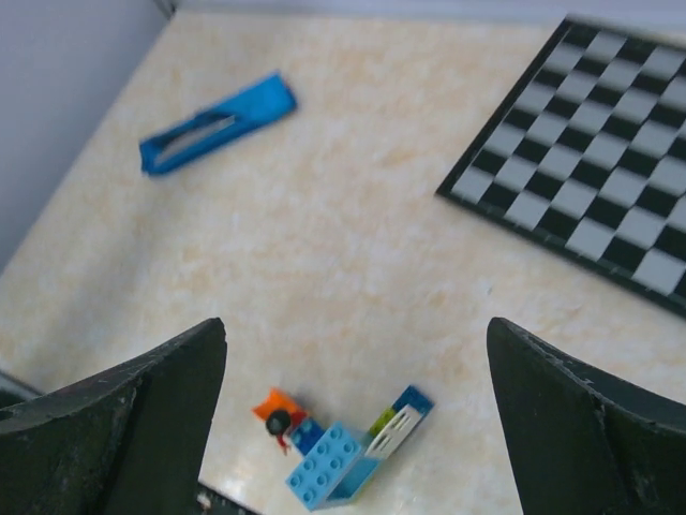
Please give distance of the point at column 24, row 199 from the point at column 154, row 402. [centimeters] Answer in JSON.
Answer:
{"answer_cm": 88.8}
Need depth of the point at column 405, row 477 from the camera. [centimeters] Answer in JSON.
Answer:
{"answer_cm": 45.3}
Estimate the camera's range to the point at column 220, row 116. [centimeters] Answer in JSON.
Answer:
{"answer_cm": 73.0}
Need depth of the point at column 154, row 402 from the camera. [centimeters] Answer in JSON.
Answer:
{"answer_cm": 9.8}
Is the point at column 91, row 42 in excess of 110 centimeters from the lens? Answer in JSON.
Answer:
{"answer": false}
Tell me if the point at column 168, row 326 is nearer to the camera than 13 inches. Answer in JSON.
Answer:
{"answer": false}
